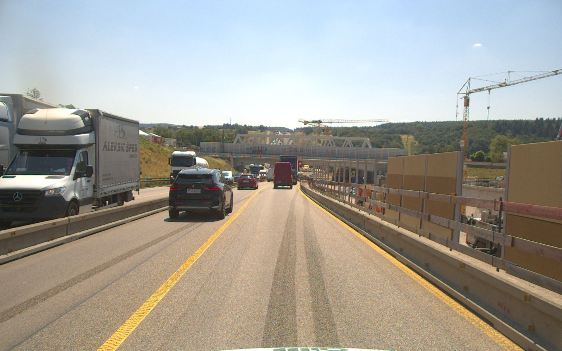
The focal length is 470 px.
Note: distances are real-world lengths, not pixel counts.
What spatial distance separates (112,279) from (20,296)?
125 centimetres

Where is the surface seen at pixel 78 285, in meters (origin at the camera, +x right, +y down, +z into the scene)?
(-2.83, 1.47, 6.46)

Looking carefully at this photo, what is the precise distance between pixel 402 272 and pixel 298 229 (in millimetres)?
5906

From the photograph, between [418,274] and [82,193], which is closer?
[418,274]

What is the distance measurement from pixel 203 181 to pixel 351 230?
4818 millimetres

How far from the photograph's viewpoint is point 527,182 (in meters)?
16.8

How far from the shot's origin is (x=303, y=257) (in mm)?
8821

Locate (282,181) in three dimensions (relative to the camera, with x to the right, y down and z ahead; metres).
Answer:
(-0.28, 0.88, 48.29)

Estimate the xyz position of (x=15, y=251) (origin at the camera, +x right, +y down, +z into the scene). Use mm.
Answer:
(-4624, 1293, 8089)

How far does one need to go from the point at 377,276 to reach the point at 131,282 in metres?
3.62

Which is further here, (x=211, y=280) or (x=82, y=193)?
(x=82, y=193)

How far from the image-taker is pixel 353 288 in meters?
6.51

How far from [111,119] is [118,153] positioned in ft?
3.62

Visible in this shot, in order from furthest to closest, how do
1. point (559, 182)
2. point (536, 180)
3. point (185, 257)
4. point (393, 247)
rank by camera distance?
1. point (536, 180)
2. point (559, 182)
3. point (393, 247)
4. point (185, 257)

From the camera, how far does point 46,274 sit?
714 centimetres

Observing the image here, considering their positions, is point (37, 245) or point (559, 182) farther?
point (559, 182)

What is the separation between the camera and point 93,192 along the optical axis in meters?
14.4

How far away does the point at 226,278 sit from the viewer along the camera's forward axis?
22.6ft

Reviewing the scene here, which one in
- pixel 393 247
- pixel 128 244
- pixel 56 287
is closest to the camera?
pixel 56 287

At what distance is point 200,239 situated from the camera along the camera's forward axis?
35.7ft

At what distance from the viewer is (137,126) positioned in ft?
60.9

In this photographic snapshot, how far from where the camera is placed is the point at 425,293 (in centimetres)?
625

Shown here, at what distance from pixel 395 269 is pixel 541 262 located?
34.5 feet
